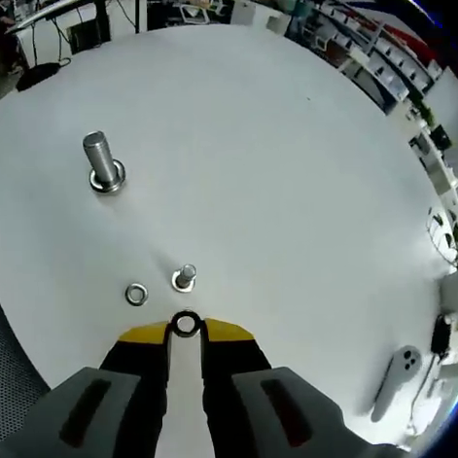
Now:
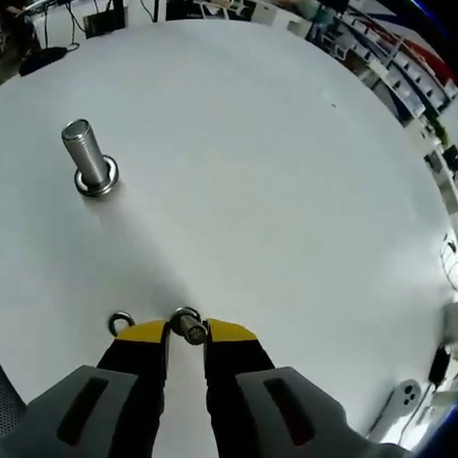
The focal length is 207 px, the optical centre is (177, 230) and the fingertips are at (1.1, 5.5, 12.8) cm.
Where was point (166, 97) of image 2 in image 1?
[158, 106]
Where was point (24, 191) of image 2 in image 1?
[40, 193]
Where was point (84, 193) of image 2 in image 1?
[97, 190]
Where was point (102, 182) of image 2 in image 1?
[112, 181]
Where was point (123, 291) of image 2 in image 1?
[135, 280]
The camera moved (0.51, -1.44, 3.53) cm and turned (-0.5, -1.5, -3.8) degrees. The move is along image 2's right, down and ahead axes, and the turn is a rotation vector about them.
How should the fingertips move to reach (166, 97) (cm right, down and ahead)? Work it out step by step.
Match in image 1: (158, 106)
Lens distortion: too large to triangulate
Estimated depth ≈ 20.1 cm
Right of the camera ≈ -1.2 cm
Down from the camera ≈ -15.3 cm
Offset = (right, down, depth) − fingertips = (-1.2, -15.3, 20.1) − (1.1, 5.5, 12.8) = (-2.3, -20.8, 7.3) cm
Between the fingers? no
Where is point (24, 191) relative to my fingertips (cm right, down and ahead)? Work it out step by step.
Match in image 1: (40, 193)
Lens distortion: too large to triangulate
Estimated depth ≈ 15.5 cm
Right of the camera ≈ -14.6 cm
Down from the camera ≈ -3.8 cm
Offset = (right, down, depth) − fingertips = (-14.6, -3.8, 15.5) − (1.1, 5.5, 12.8) = (-15.7, -9.3, 2.7) cm
Between the fingers? no
